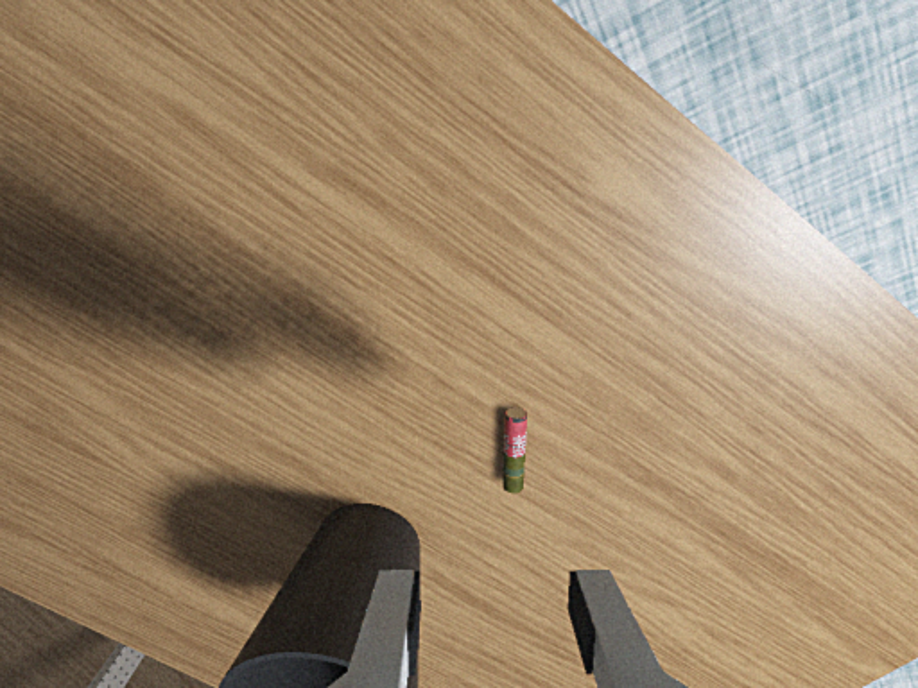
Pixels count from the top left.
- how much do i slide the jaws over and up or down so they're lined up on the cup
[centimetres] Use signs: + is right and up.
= [-6.4, -5.3]
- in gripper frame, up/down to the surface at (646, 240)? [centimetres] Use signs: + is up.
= 9.3
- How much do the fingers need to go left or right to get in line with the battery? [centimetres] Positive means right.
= 1.7
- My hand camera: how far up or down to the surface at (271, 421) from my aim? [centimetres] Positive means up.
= 0.2
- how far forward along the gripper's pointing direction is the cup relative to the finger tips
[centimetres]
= 6.1
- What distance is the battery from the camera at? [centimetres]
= 25.0
